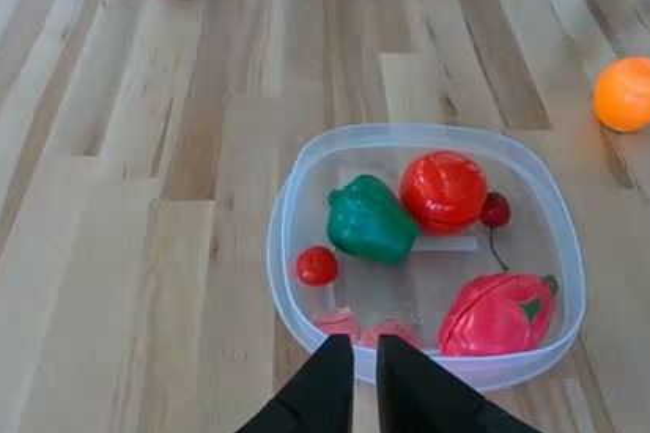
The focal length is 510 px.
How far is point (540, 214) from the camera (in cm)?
36.4
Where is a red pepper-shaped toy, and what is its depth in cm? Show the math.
Pixel: (499, 317)
Edge pixels: (447, 314), (553, 314)
Size in the image = 553 - 447 = 106 px
Physical size ≈ 5.5 cm
Depth = focal length × physical size / size in the image = 510 × 5.5 / 106 = 26.5 cm
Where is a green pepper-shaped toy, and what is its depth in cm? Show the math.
Pixel: (373, 230)
Edge pixels: (335, 190), (402, 257)
Size in the image = √((402 - 335)² + (257 - 190)²) = 95 px
Physical size ≈ 5.9 cm
Depth = focal length × physical size / size in the image = 510 × 5.9 / 95 = 31.7 cm
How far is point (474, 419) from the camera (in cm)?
6.9
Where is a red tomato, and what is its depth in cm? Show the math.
Pixel: (443, 186)
Edge pixels: (418, 159), (471, 222)
Size in the image = √((471 - 418)² + (222 - 159)²) = 82 px
Physical size ≈ 5.1 cm
Depth = focal length × physical size / size in the image = 510 × 5.1 / 82 = 31.7 cm
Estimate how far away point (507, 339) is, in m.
0.265
